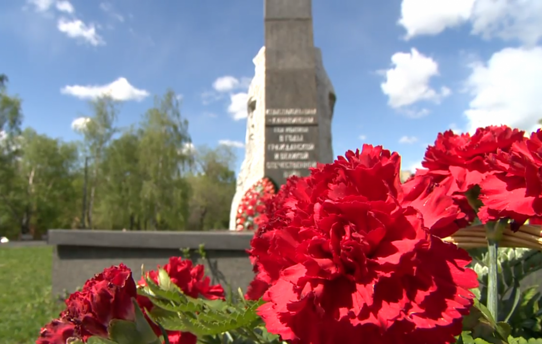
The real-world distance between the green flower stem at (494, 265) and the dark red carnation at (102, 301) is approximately 18.2 cm.
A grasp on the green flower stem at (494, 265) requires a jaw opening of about 0.4 cm.
